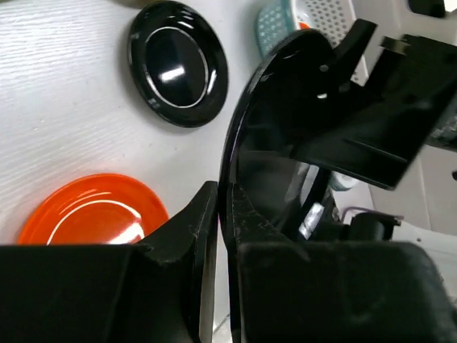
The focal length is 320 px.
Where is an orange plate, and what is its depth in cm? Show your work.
Location: (105, 207)
Edge pixels: (36, 209), (164, 208)
Apparent size = √((164 − 36)² + (209 − 208)²) = 128 px
True size ≈ 12.3 cm
Distance = focal length × true size / apparent size = 320 × 12.3 / 128 = 30.8 cm
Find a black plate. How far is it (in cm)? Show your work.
Location: (178, 64)
Edge pixels: (149, 6), (207, 123)
Apparent size = √((207 − 149)² + (123 − 6)²) = 131 px
True size ≈ 14.7 cm
Distance = focal length × true size / apparent size = 320 × 14.7 / 131 = 35.9 cm
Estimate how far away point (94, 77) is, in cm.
31.1
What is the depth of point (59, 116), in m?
0.28
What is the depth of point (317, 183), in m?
0.24
